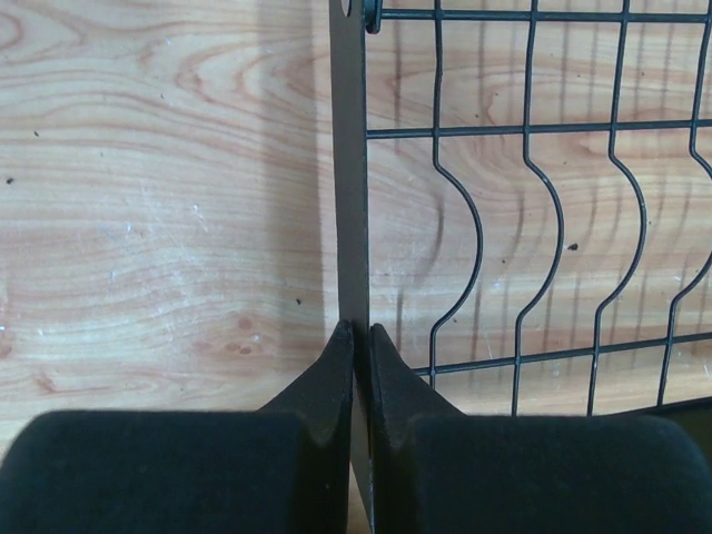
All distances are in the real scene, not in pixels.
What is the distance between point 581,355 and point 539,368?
22 millimetres

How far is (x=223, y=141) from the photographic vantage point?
0.176 metres

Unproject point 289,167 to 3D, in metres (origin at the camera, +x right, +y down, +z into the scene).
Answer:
(-0.025, -0.038, 0.182)

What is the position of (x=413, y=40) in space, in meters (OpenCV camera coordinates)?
(0.021, -0.085, 0.179)

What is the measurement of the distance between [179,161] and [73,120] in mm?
36

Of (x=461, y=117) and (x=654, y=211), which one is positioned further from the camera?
(x=654, y=211)

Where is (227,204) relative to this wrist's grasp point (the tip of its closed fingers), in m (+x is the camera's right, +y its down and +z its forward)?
(-0.050, -0.044, 0.032)

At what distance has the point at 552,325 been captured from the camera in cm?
21.8

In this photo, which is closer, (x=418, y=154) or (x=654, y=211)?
(x=418, y=154)

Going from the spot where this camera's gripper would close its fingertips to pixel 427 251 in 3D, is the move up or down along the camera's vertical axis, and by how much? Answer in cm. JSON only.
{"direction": "up", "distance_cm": 2.6}

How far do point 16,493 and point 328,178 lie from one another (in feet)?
0.530

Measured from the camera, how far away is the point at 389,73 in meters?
0.181

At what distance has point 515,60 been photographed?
18.8 centimetres

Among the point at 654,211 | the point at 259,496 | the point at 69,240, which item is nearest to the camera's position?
the point at 259,496

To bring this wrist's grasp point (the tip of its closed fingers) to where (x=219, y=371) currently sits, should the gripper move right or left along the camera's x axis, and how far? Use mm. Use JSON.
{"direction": "left", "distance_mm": 57}

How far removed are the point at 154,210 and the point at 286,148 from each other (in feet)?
0.176

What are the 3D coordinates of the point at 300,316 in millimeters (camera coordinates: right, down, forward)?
(-22, 20, 196)

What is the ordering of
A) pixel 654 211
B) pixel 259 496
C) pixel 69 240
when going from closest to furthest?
pixel 259 496 → pixel 69 240 → pixel 654 211

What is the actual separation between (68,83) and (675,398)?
30.3cm

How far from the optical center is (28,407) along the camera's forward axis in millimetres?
185

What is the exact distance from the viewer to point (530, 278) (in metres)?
0.211

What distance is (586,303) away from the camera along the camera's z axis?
21.9 cm

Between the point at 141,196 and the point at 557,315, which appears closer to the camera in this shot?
the point at 141,196

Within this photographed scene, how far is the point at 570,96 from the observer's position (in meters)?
0.195

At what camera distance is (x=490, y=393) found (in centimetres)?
22.1

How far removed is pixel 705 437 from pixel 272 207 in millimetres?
226

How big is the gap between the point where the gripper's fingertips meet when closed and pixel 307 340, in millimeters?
55
